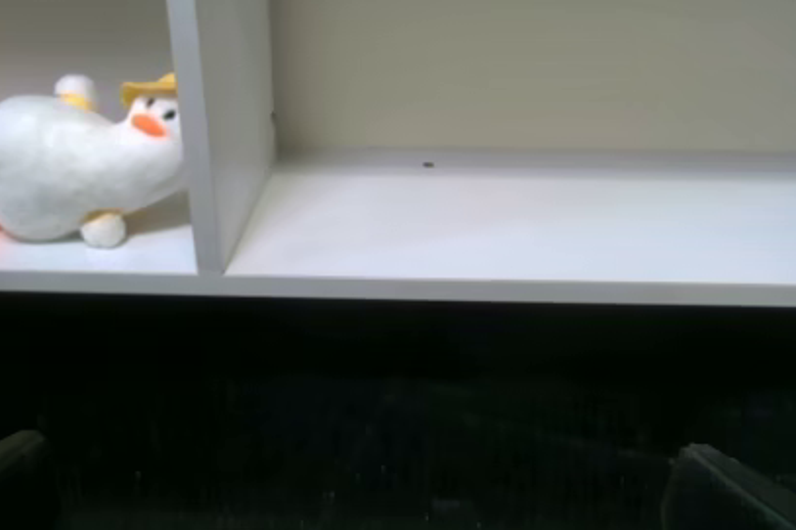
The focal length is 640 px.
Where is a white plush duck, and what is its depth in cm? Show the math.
Pixel: (73, 169)
Edges: (30, 97), (33, 240)
Apparent size = √((33 − 30)² + (240 − 97)²) = 143 px
Actual size ≈ 7.3 cm
Depth = focal length × actual size ÷ apparent size = 640 × 7.3 ÷ 143 = 32.7 cm
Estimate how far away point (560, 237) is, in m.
0.351
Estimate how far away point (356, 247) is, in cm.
34.1
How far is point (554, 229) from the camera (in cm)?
36.1
